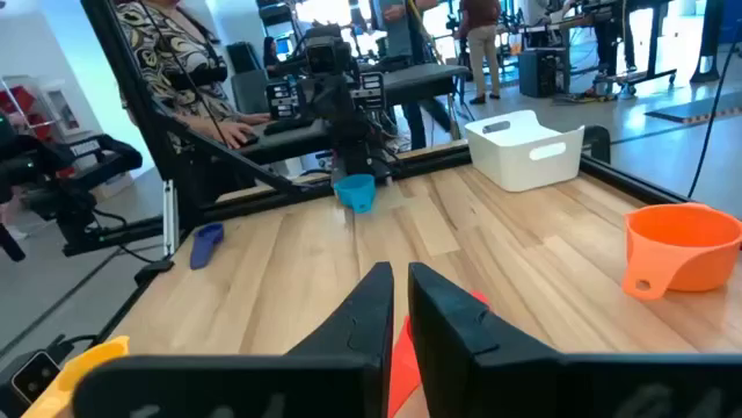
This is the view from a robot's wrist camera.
Query: Determine if the end effector, advanced 100 mm along its pointing direction, would still be short of the orange cup located at <684, 237>.
Result: yes
Query: Where does the orange cup located at <684, 237> sit laterally compared with the fingertips?
Result: right: 305 mm
